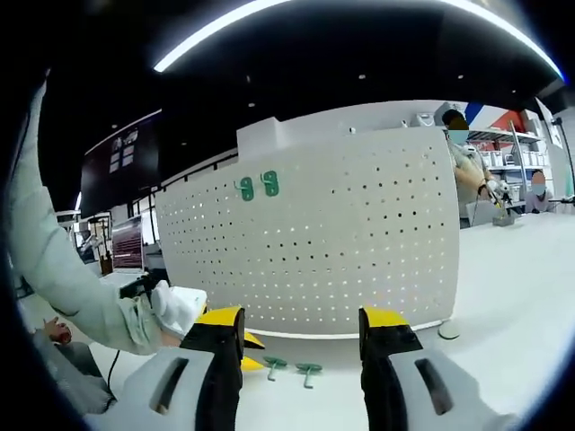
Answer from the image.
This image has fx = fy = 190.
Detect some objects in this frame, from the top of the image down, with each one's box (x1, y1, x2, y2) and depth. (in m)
1. white pegboard: [155, 128, 459, 335], 0.322 m
2. green hook: [260, 171, 279, 197], 0.327 m
3. green hook: [234, 177, 254, 201], 0.342 m
4. green hook: [263, 356, 288, 382], 0.261 m
5. green hook: [296, 364, 323, 389], 0.240 m

